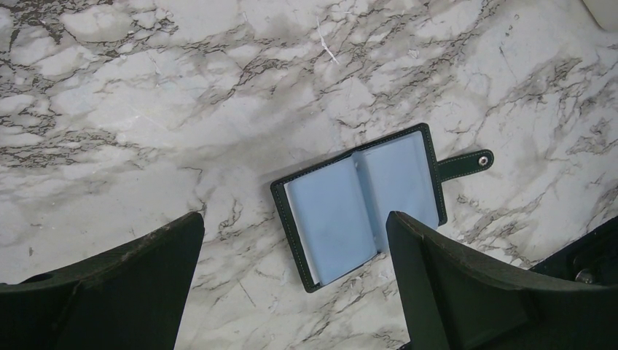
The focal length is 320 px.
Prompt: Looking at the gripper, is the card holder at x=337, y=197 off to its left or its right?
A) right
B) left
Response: A)

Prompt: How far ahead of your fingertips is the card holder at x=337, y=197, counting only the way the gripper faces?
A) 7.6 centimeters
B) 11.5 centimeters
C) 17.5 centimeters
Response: A)

